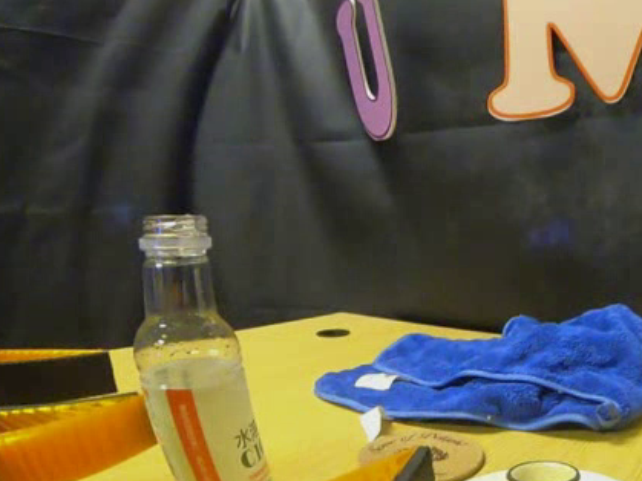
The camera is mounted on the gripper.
Query: in the picture how much farther away point <324, 248> is than the round cork coaster at <458, 461>
Measure in m. No need to be exact. Answer in a sentence.
Result: The difference in camera distance, point <324, 248> minus the round cork coaster at <458, 461>, is 0.64 metres.
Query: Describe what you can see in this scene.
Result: A clear bottle with a white and red label stands on a light wooden table, with a crumpled blue cloth and a round coaster to its right. Behind the table hangs a dark cloth with large cut-out letters on it, and orange and black gripper parts show at the lower edge.
Query: Which sits further from the lens, the bottle at <196, 391> or the crumpled blue towel at <500, 369>? Answer in a sentence.
Result: Between the crumpled blue towel at <500, 369> and the bottle at <196, 391>, the one lying at greater depth is the crumpled blue towel.
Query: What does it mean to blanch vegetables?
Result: Boil them briefly, then cool them in ice water.
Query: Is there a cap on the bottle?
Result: No, the bottle has no cap on it.
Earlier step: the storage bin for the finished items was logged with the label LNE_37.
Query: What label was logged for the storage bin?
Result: The storage bin was logged with the label LNE_37.
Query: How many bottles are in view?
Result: There is one bottle in view.
Query: Distance, the round cork coaster at <458, 461> to the bottle at <196, 391>? Measure in m. No need to be exact. Answer in a sentence.
Result: The estimated distance from the bottle at <196, 391> to the round cork coaster at <458, 461> is 0.19 metres.
